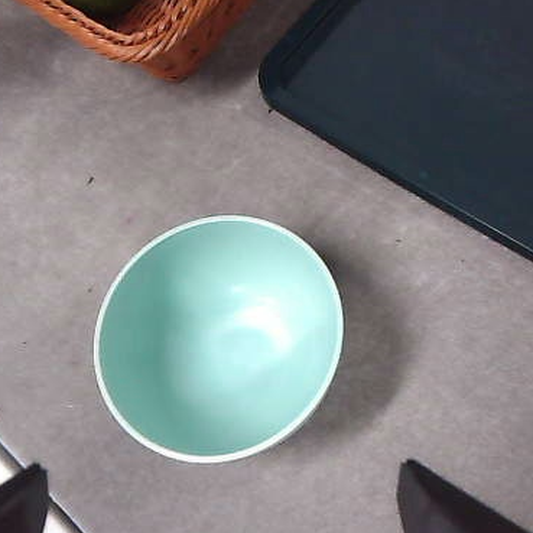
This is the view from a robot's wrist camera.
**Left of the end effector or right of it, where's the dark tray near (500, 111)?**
right

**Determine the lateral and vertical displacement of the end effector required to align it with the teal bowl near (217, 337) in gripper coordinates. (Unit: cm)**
left by 0.3, down by 6.0

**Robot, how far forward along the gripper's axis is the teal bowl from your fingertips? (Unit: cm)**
22.1

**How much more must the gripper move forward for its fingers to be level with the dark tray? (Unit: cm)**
27.0

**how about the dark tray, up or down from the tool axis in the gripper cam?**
up

